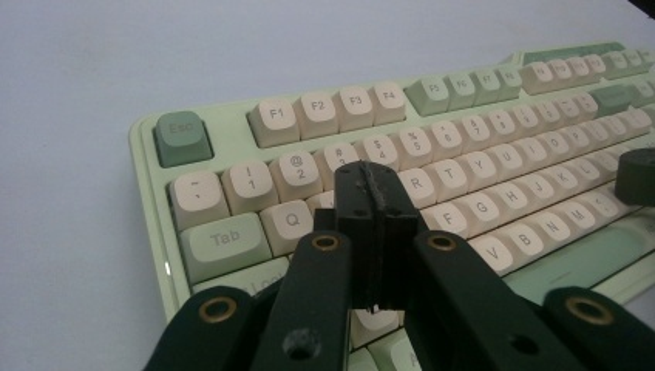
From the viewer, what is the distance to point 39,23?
193 millimetres

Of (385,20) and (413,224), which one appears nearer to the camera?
(413,224)

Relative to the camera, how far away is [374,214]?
3.12 inches

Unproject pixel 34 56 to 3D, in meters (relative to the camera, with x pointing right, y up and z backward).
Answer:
(-0.158, 0.070, -0.179)

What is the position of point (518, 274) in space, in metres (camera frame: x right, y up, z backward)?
(0.076, -0.035, -0.133)

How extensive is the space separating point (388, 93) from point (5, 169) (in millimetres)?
172

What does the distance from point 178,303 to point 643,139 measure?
0.866 feet

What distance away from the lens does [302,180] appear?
0.127 meters

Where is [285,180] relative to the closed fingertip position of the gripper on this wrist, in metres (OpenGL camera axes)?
(-0.026, 0.004, -0.014)

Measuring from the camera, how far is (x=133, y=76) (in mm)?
186

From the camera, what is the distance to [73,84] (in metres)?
0.175

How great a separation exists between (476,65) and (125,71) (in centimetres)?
24.9

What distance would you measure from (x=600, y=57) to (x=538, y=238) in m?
0.170

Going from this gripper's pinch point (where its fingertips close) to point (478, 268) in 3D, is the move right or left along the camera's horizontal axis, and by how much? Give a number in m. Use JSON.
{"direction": "right", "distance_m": 0.019}

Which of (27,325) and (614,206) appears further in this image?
(614,206)

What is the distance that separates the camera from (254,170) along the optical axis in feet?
0.405

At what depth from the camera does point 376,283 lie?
0.257 feet

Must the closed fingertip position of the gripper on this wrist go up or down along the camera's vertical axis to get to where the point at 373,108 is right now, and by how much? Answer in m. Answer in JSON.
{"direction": "up", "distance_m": 0.037}

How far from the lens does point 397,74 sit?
239mm

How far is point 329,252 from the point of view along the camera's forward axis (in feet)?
0.229

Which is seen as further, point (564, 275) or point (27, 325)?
point (564, 275)

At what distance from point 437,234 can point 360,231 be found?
0.017 m

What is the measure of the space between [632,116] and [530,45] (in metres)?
0.132

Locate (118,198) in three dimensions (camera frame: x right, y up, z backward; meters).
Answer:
(-0.092, -0.006, -0.146)

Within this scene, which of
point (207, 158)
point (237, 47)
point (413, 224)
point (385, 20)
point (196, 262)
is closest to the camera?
point (413, 224)

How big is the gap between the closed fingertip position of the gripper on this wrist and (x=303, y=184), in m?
0.024

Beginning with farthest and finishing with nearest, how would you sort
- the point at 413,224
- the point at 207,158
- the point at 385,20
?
the point at 385,20 > the point at 207,158 > the point at 413,224
